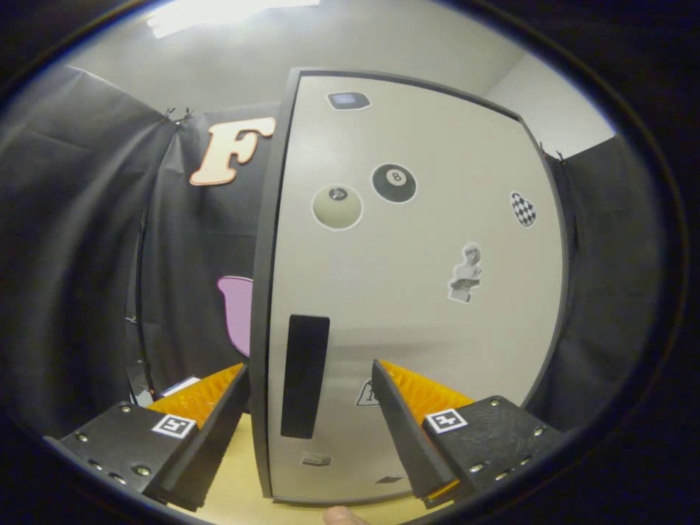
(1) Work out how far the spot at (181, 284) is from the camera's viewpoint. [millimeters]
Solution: 583 millimeters
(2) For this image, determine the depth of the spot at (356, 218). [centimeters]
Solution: 18 centimeters
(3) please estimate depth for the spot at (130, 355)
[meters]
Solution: 0.54 meters
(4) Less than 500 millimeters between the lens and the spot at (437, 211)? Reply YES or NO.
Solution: YES
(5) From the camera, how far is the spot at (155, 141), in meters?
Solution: 0.53 meters
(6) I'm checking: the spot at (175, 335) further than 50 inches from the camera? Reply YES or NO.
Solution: NO
